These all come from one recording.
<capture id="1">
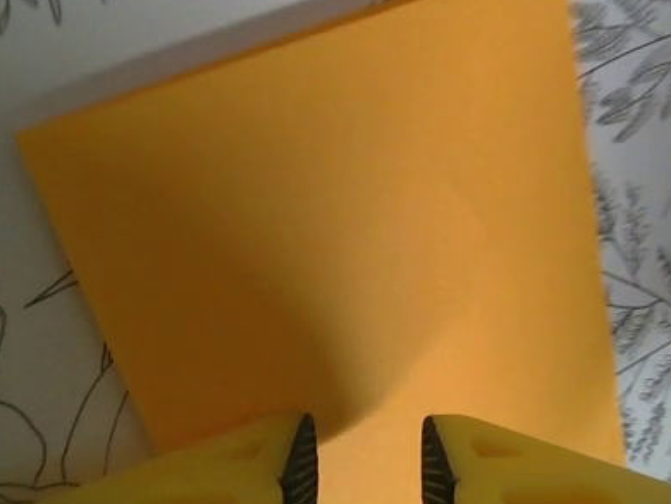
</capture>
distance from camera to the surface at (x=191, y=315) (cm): 8.9
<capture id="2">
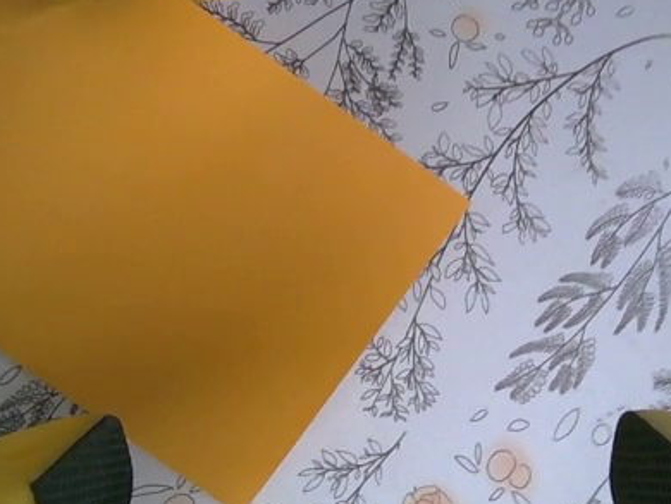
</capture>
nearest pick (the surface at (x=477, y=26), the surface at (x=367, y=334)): surface at (x=367, y=334)
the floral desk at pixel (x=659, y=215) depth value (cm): 20.9
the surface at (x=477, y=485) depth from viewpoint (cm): 18.9
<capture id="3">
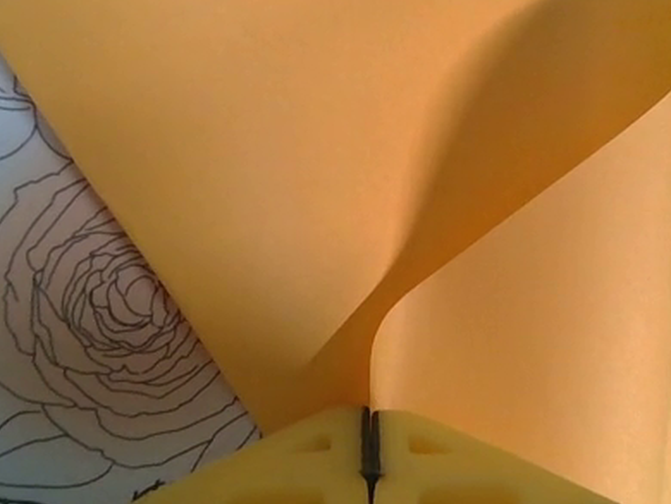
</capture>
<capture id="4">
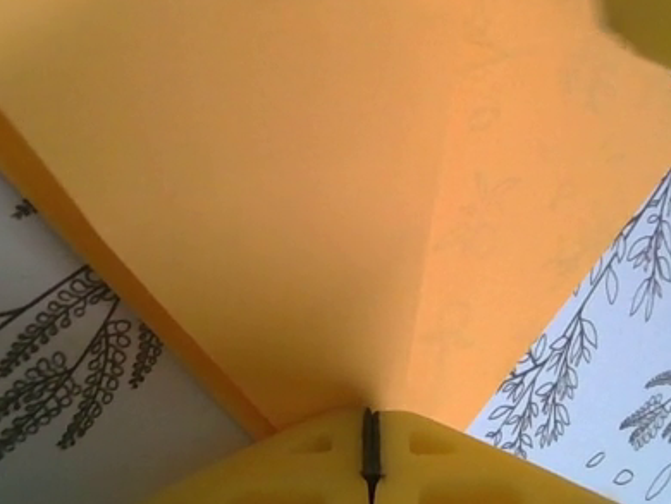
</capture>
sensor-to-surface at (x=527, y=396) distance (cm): 11.7
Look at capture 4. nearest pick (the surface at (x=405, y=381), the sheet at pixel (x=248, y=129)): sheet at pixel (x=248, y=129)
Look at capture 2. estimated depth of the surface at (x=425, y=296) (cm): 19.3
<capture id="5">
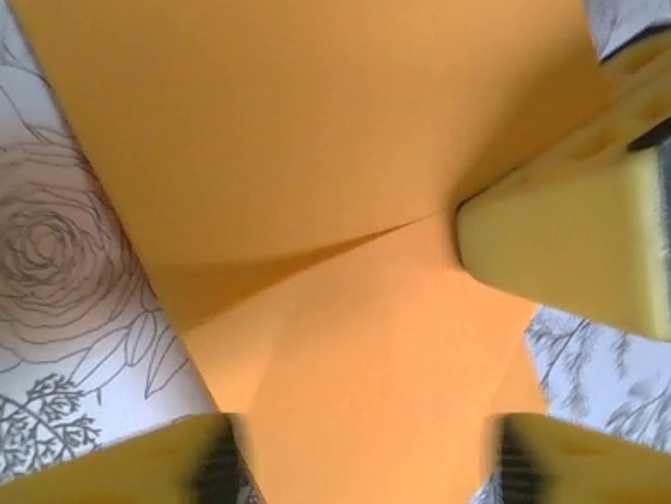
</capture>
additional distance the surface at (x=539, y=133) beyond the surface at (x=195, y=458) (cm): 4.8
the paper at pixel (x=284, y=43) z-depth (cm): 11.9
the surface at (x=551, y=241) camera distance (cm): 11.7
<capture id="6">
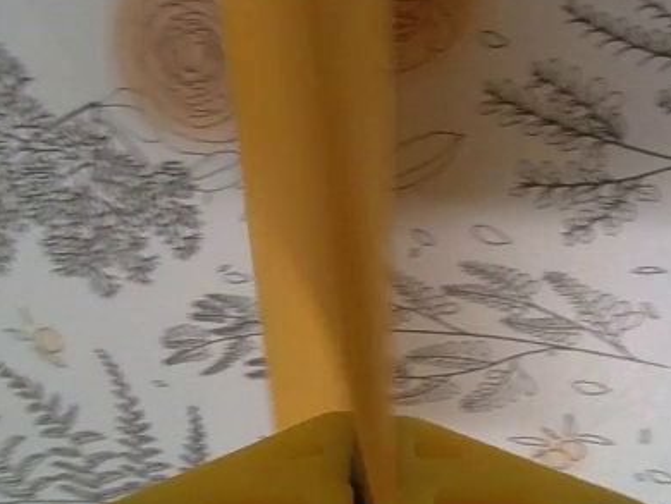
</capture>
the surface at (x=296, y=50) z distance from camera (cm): 12.8
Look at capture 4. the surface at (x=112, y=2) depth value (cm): 6.5
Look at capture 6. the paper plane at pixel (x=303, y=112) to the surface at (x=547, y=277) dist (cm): 5.8
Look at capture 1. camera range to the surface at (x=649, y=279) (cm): 15.8
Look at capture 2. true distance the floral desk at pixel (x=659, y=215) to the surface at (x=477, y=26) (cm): 8.4
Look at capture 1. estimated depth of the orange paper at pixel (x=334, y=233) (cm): 9.8
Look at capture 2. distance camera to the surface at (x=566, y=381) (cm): 19.7
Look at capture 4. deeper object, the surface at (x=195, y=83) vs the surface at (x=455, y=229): surface at (x=455, y=229)
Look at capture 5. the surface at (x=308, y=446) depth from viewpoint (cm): 14.5
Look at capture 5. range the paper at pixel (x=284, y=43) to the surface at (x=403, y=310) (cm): 5.8
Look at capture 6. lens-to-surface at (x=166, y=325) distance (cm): 16.5
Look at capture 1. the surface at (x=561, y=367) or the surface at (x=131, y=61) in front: surface at (x=131, y=61)
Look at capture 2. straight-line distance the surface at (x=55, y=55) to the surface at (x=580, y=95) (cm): 15.5
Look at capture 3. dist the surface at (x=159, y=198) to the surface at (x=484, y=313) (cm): 4.9
